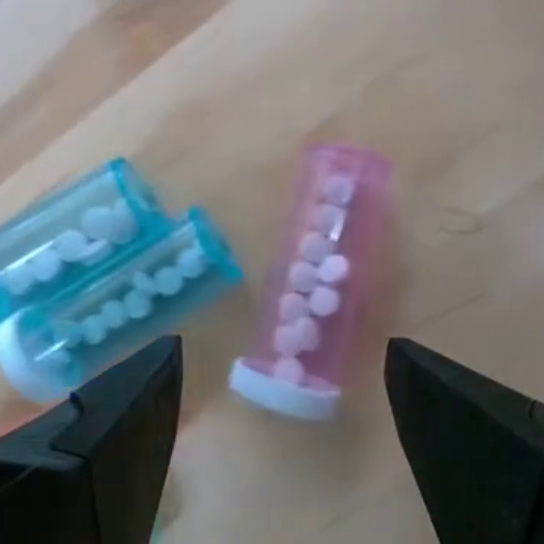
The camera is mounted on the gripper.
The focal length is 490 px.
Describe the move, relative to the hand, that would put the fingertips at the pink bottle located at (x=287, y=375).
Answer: Left 0.1 centimetres, then down 0.9 centimetres, then forward 0.9 centimetres.
